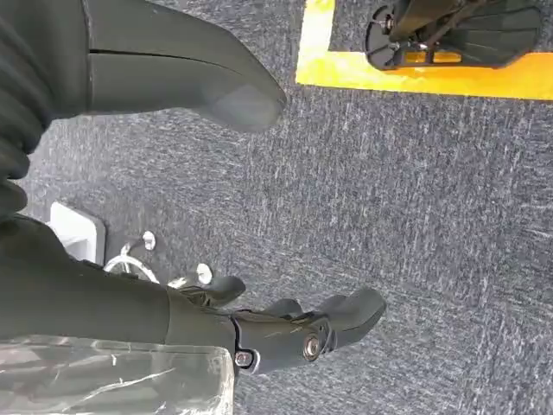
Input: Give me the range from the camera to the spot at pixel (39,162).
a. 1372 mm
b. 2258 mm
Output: a. 1372 mm
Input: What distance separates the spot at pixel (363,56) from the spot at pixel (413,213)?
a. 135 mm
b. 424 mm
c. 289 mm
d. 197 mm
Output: c. 289 mm
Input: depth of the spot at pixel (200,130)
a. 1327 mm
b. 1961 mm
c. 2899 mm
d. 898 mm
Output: d. 898 mm
